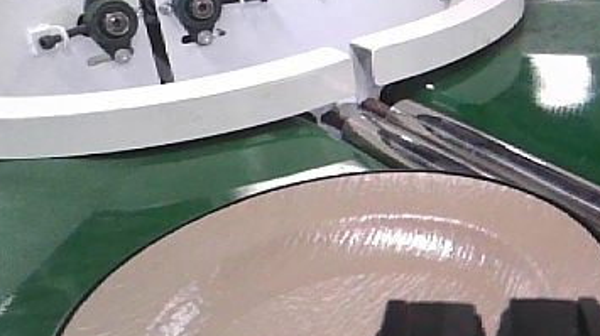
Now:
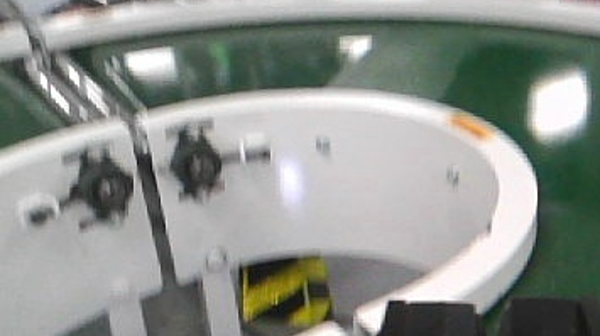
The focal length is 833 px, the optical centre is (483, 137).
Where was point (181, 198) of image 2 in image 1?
[184, 43]
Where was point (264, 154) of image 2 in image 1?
out of view
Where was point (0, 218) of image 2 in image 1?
[11, 39]
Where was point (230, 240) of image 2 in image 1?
hidden
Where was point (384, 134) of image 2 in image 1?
out of view
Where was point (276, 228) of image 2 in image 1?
hidden
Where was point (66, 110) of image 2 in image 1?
out of view
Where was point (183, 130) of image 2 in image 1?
out of view
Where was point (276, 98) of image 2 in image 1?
out of view
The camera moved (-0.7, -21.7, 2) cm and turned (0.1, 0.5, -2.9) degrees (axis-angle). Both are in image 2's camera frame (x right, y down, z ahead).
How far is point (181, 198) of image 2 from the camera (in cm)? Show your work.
Match in image 1: (184, 43)
Lens distortion: small
Corrected for the turn = (184, 43) rotated by (-0.1, -0.5, 2.9) degrees = (181, 29)
Disparity in y = 29 − 198 = -169 px
Pixels from centre = 29 − 137 = -108 px
Depth = (focal length × move down − pixels from centre × move ahead) ÷ disparity = (833 × (-21.7) − (-108) × 2) ÷ (-169) = (-18076.1 − (-216)) ÷ (-169) = -17860.1 ÷ (-169) = 105.7 cm
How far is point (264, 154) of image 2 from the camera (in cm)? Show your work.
Match in image 1: out of view, so can't triangulate
Estimated depth ≈ 106.1 cm
